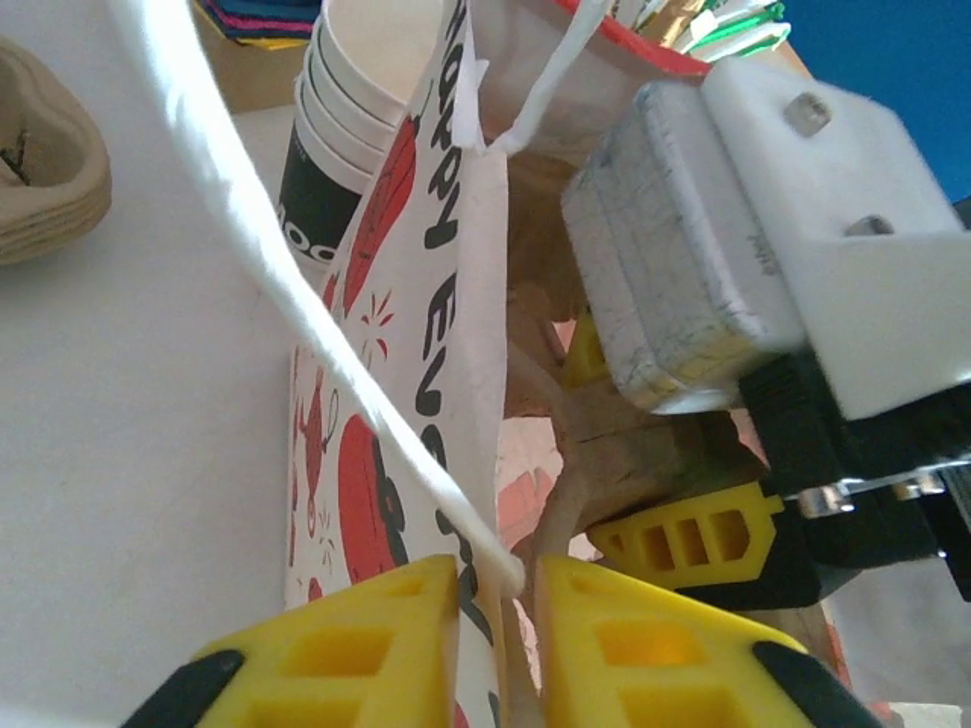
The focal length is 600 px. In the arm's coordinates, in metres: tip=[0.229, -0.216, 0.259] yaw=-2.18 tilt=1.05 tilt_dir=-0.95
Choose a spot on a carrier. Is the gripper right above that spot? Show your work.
Carrier: at (637, 457)
Going straight down, the gripper lands at: (496, 585)
Gap right in the picture ≈ 0.055 m
Gap up in the picture ≈ 0.038 m
Picture right, in the arm's axes = (cos(yaw), sin(yaw)) = (cos(-2.18), sin(-2.18)) = (-0.572, -0.820)
Picture up, in the arm's axes = (-sin(yaw), cos(yaw)) = (0.820, -0.572)
Move = gap right · picture right + gap up · picture up = 0.055 · (-0.572, -0.820) + 0.038 · (0.820, -0.572) = (0.000, -0.067) m
Target = tip + move = (0.229, -0.216) + (0.000, -0.067) = (0.229, -0.283) m
Distance to move = √(0.000² + (-0.067)²) = 0.067 m
Lined up (within 0.02 m)? 0.067 ≥ 0.02, so no
